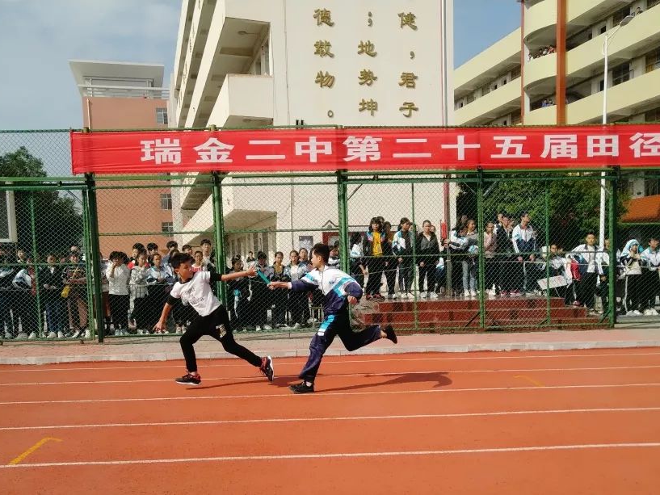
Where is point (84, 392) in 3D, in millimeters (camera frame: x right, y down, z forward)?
(-3283, 1933, 7750)

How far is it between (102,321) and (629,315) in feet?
35.5

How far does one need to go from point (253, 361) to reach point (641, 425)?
15.0 ft

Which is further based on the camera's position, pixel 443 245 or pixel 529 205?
pixel 529 205

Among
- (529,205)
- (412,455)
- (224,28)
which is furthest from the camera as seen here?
(224,28)

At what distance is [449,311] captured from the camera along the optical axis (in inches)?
464

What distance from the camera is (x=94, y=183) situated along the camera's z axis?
10.9m

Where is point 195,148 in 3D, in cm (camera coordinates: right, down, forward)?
(-252, -185, 1080)

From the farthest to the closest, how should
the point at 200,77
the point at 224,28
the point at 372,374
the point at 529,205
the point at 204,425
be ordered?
the point at 200,77 → the point at 224,28 → the point at 529,205 → the point at 372,374 → the point at 204,425

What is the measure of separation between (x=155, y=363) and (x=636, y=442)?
23.4 feet

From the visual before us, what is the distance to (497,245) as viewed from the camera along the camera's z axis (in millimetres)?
11937

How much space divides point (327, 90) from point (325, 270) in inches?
639

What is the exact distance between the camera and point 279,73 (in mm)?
21295

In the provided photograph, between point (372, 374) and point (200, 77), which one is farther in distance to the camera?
point (200, 77)

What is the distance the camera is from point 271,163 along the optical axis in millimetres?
10922

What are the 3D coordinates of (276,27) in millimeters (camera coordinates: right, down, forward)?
(-1964, -8134, 21327)

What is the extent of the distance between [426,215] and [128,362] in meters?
10.2

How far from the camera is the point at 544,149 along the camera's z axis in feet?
37.3

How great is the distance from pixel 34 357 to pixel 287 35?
1557cm

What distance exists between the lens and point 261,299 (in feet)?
38.2

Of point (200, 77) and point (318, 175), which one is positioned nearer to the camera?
point (318, 175)

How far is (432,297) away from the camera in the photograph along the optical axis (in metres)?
12.1

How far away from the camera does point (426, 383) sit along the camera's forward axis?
25.4 feet
